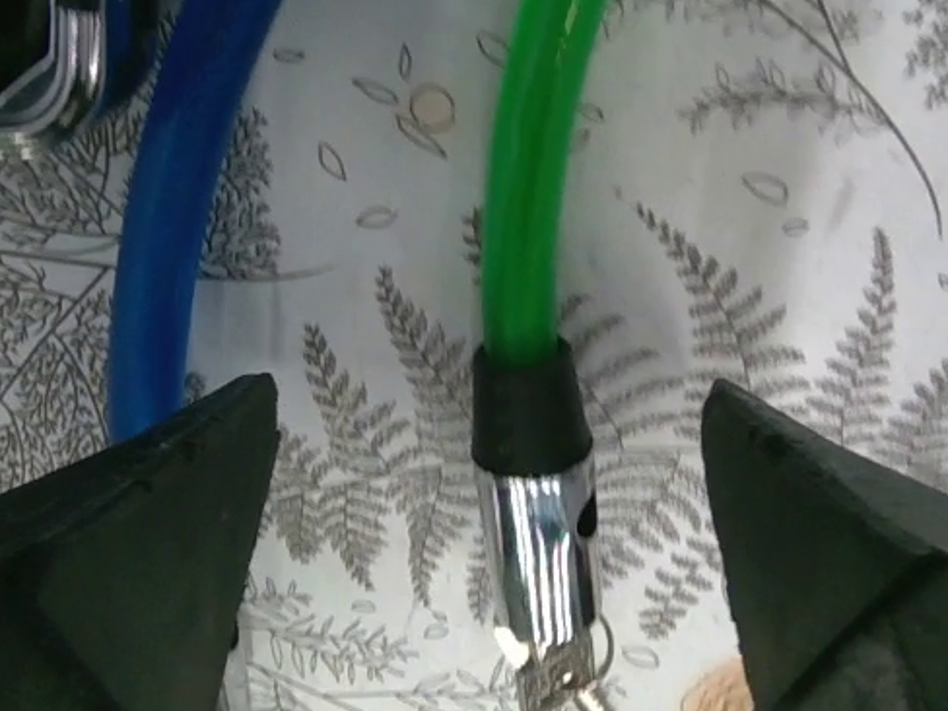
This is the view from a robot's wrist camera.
State the lateral offset of the green tube with respect to the gripper tips. Reply in plain English.
Answer: In the left-right direction, the green tube is displaced from the claw by 0.7 cm to the right.
